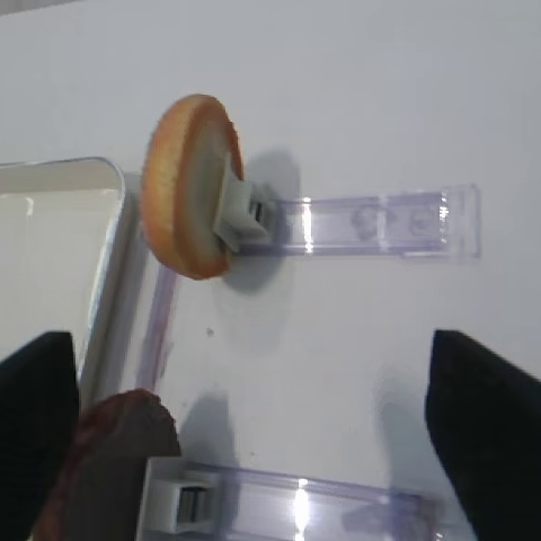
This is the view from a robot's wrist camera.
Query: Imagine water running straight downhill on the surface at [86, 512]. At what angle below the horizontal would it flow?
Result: about 89°
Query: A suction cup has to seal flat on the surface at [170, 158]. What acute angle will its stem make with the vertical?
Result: about 6°
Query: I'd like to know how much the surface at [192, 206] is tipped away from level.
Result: about 83°
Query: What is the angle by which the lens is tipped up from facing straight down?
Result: about 27°
